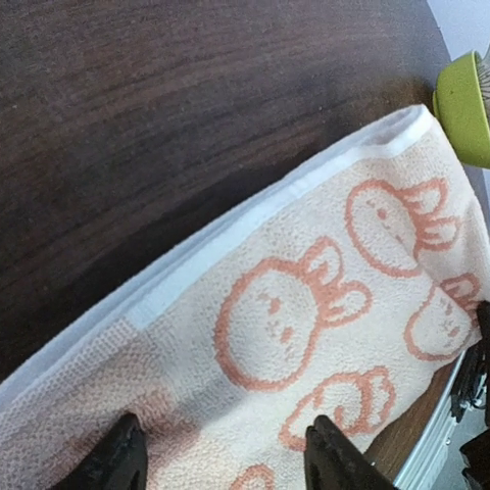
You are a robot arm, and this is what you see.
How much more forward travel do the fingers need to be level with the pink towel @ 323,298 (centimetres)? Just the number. 3.7
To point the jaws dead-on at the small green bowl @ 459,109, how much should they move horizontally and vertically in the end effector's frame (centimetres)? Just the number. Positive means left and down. -18.6, -10.5
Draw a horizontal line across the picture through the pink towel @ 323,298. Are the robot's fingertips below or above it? below
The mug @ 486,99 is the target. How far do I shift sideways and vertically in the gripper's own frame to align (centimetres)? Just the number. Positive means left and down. -20.6, -11.8
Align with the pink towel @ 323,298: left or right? right
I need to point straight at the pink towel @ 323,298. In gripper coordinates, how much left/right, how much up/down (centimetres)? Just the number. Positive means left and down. -3.4, -2.5
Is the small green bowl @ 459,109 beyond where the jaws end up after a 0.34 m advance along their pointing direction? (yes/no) no
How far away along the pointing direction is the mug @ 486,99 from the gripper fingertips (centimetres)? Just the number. 17.0
